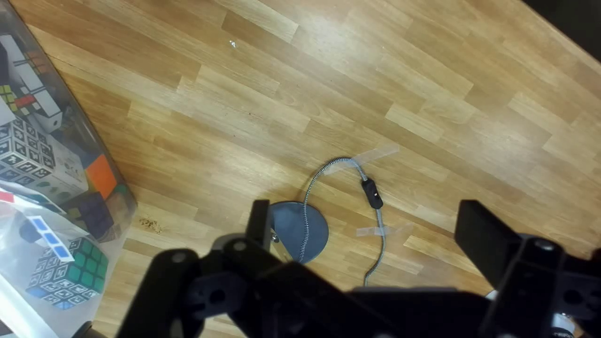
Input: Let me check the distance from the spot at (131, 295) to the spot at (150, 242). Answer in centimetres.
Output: About 14.3 cm.
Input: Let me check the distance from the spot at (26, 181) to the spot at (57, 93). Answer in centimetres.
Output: About 15.0 cm.
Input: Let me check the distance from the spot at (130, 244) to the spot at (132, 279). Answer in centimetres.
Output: About 8.9 cm.
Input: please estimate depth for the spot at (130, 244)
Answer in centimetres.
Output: About 61.5 cm.
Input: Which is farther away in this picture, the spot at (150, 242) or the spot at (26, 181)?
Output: The spot at (150, 242).
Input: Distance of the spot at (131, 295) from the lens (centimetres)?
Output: About 67.5 cm.
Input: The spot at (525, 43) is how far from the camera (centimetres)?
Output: About 51.5 cm.
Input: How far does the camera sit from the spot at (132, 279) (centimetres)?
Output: About 65.7 cm.
